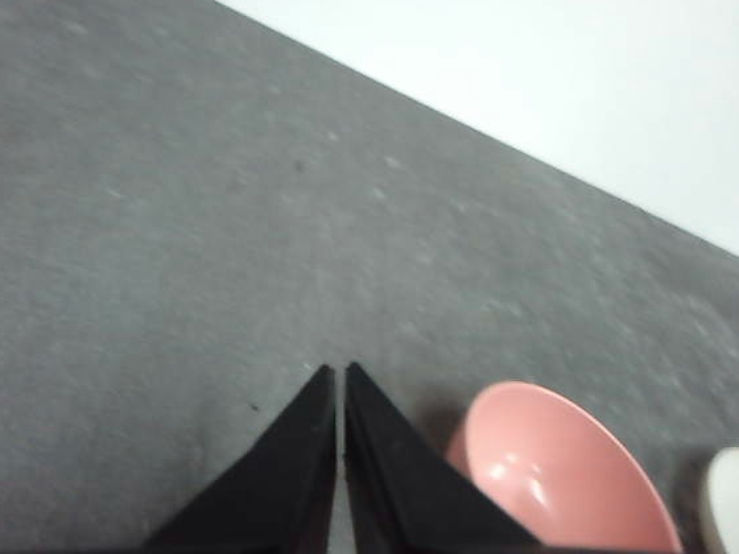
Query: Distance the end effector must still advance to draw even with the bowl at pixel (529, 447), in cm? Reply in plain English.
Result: Along the gripper's pointing direction, the bowl at pixel (529, 447) lies ahead of the fingertips by 16.3 cm.
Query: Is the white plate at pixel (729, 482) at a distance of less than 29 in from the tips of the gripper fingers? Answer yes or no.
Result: Yes
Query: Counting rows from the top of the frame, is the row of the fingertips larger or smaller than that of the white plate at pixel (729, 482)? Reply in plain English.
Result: The row number is smaller for the fingertips.
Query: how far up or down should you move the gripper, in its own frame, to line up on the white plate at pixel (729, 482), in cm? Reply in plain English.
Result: In the end effector's frame, the vertical correction needed to align with the white plate at pixel (729, 482) is 23.7 cm down.
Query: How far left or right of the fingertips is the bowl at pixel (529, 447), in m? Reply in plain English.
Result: The side offset from the fingertips to the bowl at pixel (529, 447) works out to 0.102 m right.
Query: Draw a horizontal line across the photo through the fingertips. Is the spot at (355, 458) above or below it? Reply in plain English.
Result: The spot at (355, 458) appears below the fingertips in the photo.
